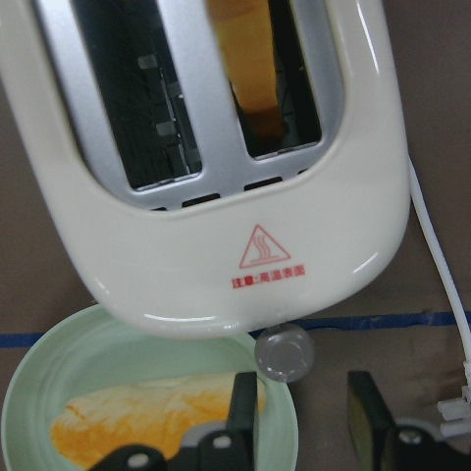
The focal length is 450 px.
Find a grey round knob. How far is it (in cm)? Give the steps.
Position in the image: (284, 354)
Edges: (254, 353), (314, 353)
Size in pixels = 314 - 254 = 60 px
True size ≈ 2.4 cm
Depth = focal length * true size / size in pixels = 450 * 2.4 / 60 = 18.0 cm
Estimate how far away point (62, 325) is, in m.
0.294
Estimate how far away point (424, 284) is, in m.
0.319
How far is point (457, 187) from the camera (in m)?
0.312
